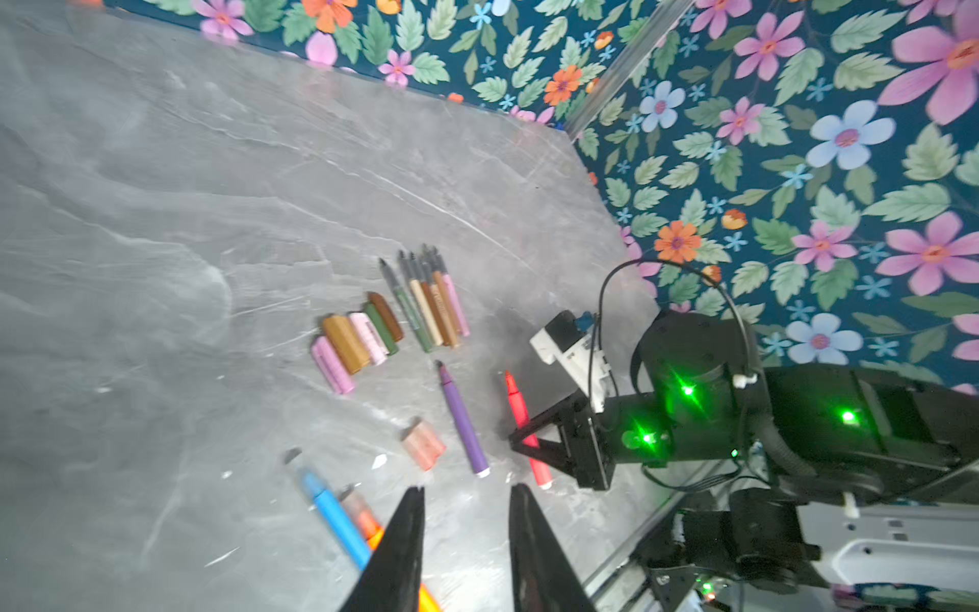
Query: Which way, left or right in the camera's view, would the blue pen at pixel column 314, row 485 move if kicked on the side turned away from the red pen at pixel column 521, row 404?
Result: Right
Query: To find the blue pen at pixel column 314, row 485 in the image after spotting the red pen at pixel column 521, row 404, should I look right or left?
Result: Left
